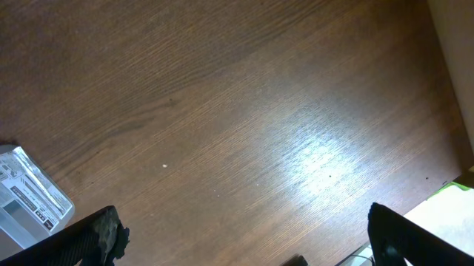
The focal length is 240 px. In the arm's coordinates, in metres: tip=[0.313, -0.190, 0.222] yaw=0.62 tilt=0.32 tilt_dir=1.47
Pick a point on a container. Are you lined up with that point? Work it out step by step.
Container: pixel (37, 207)
Where the gripper would land: (199, 126)
Offset right in the picture ≈ -0.169 m
Offset up in the picture ≈ -0.068 m
Picture right, in the arm's axes = (cos(yaw), sin(yaw)) = (cos(0.62), sin(0.62)) = (0.814, 0.581)
Picture up, in the arm's axes = (-sin(yaw), cos(yaw)) = (-0.581, 0.814)
Move = offset right * picture right + offset up * picture up = -0.169 * (0.814, 0.581) + (-0.068) * (-0.581, 0.814) = (-0.098, -0.154) m
Goal = tip + move = (0.313, -0.190) + (-0.098, -0.154) = (0.215, -0.344) m
Length of the move = sqrt((-0.098)^2 + (-0.154)^2) = 0.183 m
Lined up (within 0.02 m)? 0.183 >= 0.02, so no
